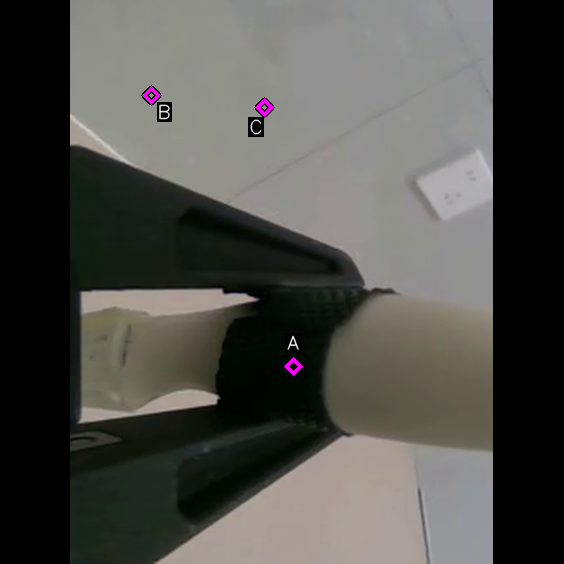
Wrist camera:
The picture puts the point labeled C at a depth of 27 inches.
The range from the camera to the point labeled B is 26 inches.
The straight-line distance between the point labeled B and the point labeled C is 5 inches.
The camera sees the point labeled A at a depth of 4 inches.
